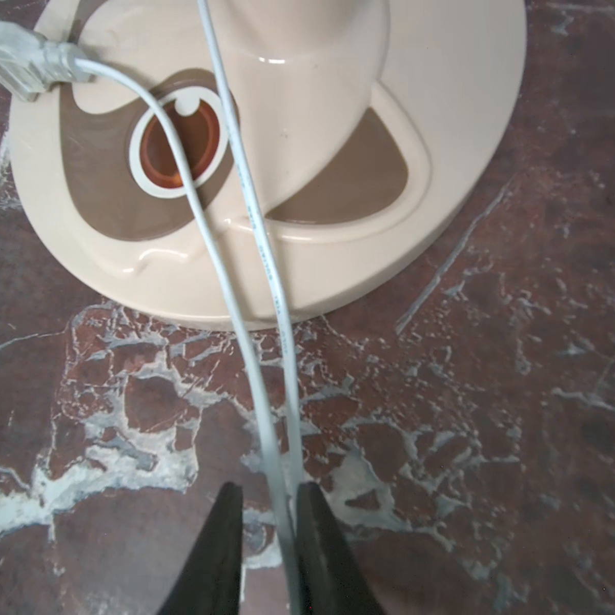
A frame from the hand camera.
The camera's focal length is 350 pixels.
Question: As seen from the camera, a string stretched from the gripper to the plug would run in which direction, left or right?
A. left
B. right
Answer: A. left

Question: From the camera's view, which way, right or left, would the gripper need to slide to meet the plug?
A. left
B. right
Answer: A. left

